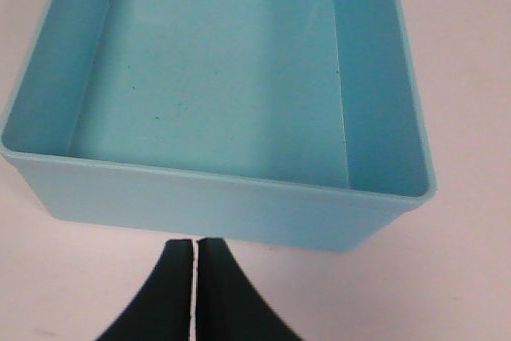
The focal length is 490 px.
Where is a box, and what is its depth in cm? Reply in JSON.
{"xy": [217, 87], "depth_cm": 40.6}
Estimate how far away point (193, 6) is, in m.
0.458
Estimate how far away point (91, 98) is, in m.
0.392
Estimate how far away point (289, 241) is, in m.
0.328
